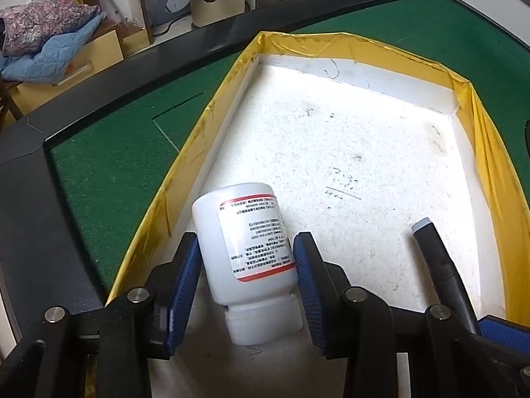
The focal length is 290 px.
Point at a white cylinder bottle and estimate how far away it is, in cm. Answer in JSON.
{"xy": [243, 241], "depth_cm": 10.0}
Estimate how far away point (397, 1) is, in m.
0.38
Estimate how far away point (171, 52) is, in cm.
24.5
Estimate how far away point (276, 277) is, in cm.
9.8
